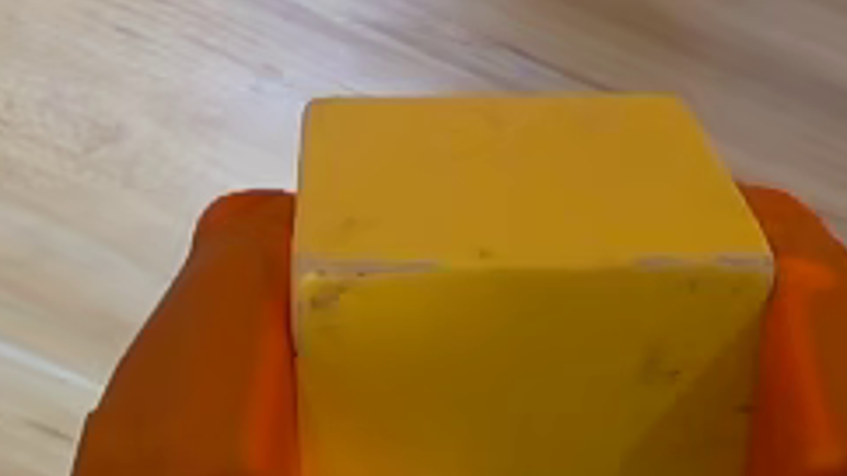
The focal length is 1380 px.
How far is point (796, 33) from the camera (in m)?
0.26
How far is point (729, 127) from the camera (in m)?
0.27
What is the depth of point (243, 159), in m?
0.28
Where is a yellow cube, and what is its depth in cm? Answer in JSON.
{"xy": [533, 274], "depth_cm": 12.1}
